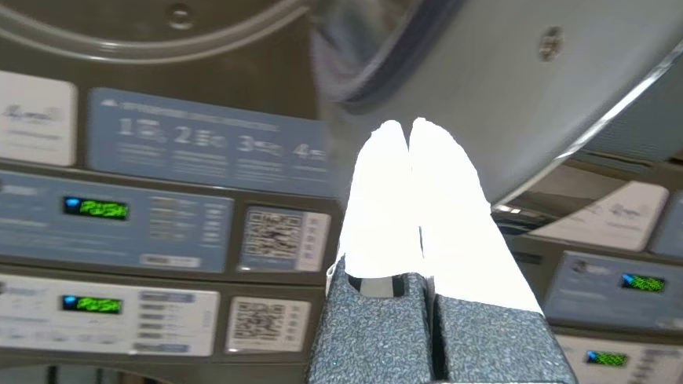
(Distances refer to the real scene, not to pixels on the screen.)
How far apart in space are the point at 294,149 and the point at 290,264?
0.16m

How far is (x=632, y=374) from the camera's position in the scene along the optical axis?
2.618 ft

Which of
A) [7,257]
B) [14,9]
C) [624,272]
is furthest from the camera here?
[624,272]

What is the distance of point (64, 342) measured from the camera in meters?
0.68

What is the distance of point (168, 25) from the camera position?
21.77 inches

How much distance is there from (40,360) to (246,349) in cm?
25.7

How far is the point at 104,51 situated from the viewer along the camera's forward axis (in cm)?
53.9

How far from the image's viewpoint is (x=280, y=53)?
55.9 cm

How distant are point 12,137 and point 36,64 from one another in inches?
3.38

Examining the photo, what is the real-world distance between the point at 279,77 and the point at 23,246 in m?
0.36

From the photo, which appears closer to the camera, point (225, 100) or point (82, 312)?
point (225, 100)

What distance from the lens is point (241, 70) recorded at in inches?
22.04

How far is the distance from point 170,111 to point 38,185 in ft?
0.56

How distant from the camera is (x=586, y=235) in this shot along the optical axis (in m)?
0.67

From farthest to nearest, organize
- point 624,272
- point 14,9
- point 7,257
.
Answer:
point 624,272 > point 7,257 > point 14,9

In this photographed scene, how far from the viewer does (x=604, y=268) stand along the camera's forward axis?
27.45 inches

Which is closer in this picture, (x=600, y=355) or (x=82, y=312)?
(x=82, y=312)

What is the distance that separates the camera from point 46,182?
1.910 feet

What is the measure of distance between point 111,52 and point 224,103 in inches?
4.92

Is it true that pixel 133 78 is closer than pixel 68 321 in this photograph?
Yes

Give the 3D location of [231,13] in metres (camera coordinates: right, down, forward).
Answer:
(-0.120, -0.196, 0.555)

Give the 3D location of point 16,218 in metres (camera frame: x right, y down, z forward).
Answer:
(-0.366, 0.029, 0.597)

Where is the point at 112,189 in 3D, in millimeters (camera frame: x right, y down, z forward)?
(-260, -4, 595)
